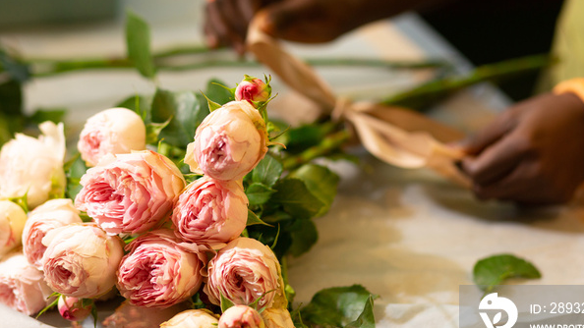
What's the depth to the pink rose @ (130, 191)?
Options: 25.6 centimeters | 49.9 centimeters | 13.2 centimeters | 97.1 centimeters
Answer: 49.9 centimeters
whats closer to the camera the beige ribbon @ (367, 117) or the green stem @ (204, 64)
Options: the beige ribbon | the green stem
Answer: the beige ribbon
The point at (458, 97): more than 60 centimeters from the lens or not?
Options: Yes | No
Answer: Yes
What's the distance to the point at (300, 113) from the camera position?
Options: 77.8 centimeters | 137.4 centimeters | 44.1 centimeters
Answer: 77.8 centimeters
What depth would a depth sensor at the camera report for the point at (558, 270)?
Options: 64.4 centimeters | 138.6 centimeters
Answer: 64.4 centimeters
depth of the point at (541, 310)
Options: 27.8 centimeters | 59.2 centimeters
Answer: 59.2 centimeters
